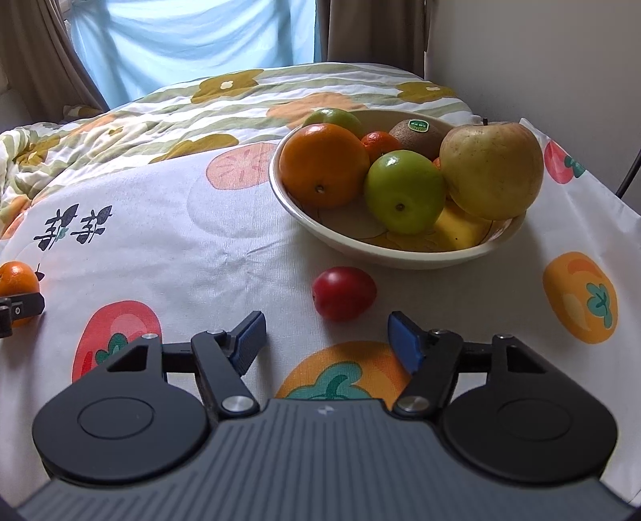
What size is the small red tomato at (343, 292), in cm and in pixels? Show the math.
Physical span ≈ 3.5 cm
Edges: (313, 300), (375, 285)
Span in pixels = √((375 - 313)² + (300 - 285)²) = 64 px
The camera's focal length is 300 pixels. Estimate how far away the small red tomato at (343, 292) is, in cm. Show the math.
Distance from the camera = focal length × physical span / span in pixels = 300 × 3.5 / 64 = 16.4 cm
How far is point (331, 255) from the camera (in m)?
0.197
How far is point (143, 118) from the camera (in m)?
0.857
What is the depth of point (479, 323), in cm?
15.9
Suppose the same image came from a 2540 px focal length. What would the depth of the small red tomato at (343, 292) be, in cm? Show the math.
Distance from the camera = focal length × physical span / span in pixels = 2540 × 3.5 / 64 = 138.9 cm
